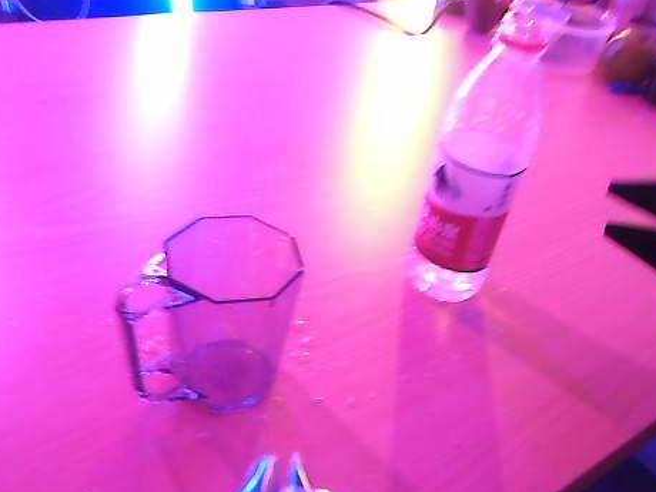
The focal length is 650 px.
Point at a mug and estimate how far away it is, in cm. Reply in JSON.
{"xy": [207, 310], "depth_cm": 35.6}
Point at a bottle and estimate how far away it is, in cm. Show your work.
Position in the image: (492, 124)
Edge pixels: (441, 134), (528, 160)
Size in the image = sqrt((528 - 441)^2 + (160 - 134)^2) = 91 px
Actual size: about 6.5 cm
Depth = focal length * actual size / size in the image = 650 * 6.5 / 91 = 46.4 cm
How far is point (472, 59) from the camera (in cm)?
100.0
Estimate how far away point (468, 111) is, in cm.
45.4
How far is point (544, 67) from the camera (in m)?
1.021
